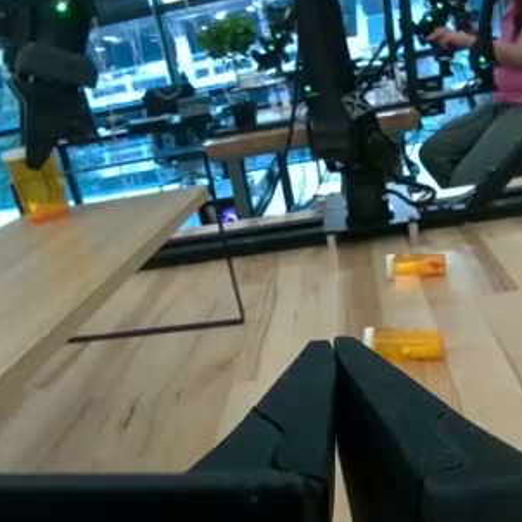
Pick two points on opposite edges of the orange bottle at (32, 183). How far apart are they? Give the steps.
Real span ≈ 4.1 cm
Edges: (16, 189), (62, 174)
Apparent span = √((62 − 16)² + (189 − 174)²) = 48 px
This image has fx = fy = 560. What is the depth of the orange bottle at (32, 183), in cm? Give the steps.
Distance = focal length × real span ÷ apparent span = 560 × 4.1 ÷ 48 = 47.8 cm
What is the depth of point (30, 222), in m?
0.51
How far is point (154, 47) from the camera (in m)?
4.08
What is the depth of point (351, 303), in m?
0.58
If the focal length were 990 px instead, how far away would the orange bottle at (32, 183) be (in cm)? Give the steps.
Distance = focal length × real span ÷ apparent span = 990 × 4.1 ÷ 48 = 84.6 cm
